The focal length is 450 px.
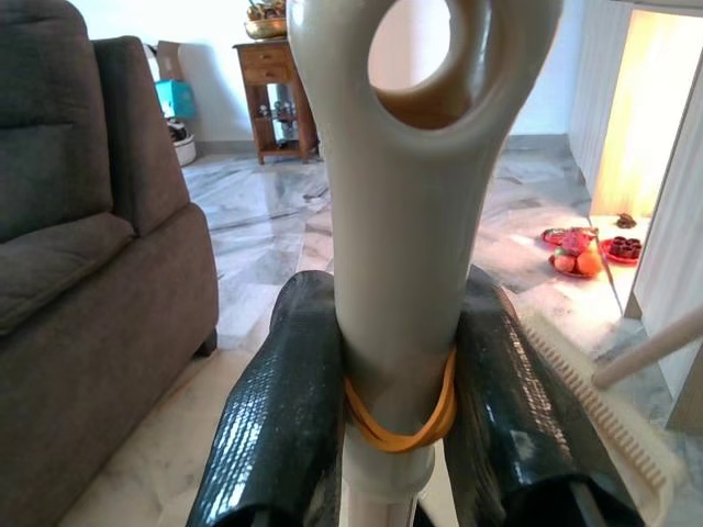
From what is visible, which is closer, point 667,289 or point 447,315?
point 447,315

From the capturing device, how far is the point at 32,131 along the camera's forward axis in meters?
0.815

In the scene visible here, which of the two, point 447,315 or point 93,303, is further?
point 93,303

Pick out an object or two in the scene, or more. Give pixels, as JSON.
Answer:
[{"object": "lit doorway", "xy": [647, 121]}]

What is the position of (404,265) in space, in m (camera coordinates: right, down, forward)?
(0.007, 0.000, 0.063)

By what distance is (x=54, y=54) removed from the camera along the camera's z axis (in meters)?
0.801

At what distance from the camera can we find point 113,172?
2.984ft

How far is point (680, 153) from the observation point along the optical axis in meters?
1.021

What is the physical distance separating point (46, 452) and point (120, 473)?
0.796 feet

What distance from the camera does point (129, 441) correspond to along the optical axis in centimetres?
106.6

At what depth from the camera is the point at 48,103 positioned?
80.8 centimetres

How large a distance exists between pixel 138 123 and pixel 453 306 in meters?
1.013

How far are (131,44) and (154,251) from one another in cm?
42.5

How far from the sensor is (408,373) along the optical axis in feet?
0.235

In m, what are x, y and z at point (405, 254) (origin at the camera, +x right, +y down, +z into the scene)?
(0.007, -0.001, 0.062)

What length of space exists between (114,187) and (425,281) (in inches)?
39.33

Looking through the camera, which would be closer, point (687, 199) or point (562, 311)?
point (687, 199)

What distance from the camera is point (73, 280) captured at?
0.803 m
